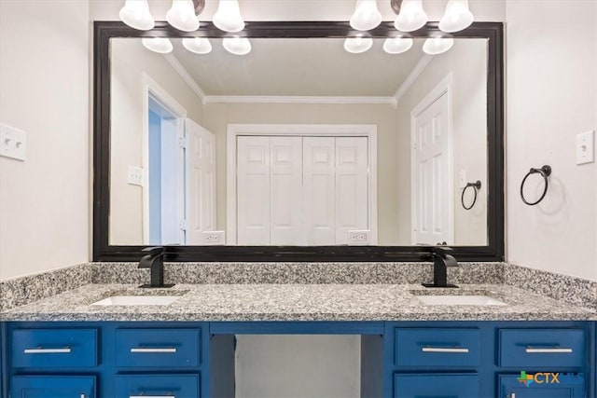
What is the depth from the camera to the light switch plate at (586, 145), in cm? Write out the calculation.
Edges: (585, 131), (585, 164)
Actual span across the view ~ 11.8 cm
Span in pixels = 164 - 131 = 33 px
Focal length ~ 340 px
Depth = focal length * actual span / span in pixels = 340 * 11.8 / 33 = 121.6 cm
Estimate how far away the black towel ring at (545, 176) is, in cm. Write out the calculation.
Edges: (542, 165), (534, 205)
Actual span across the view ~ 17.3 cm
Span in pixels = sqrt((542 - 534)**2 + (205 - 165)**2) = 41 px
Depth = focal length * actual span / span in pixels = 340 * 17.3 / 41 = 143.5 cm
